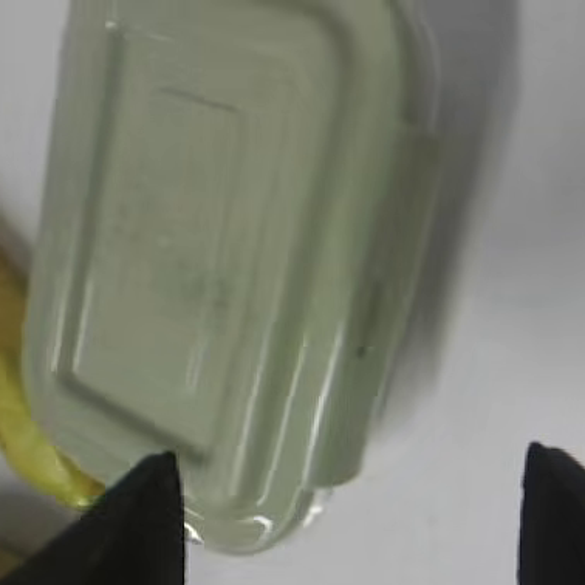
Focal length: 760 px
Q1. what's the side-to-side gap from the fingers to the lunch box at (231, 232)
Give it in cm. Digits only. Positive means left.
A1. 2.5

Q2. Distance the end effector must still advance to draw level with the lunch box? Give it in cm. Digits only.
A2. 6.5

Q3. wrist cam: the lunch box above or below the jaws' center line, how far
Give it in cm. Digits only. Count up as positive.
A3. 2.6

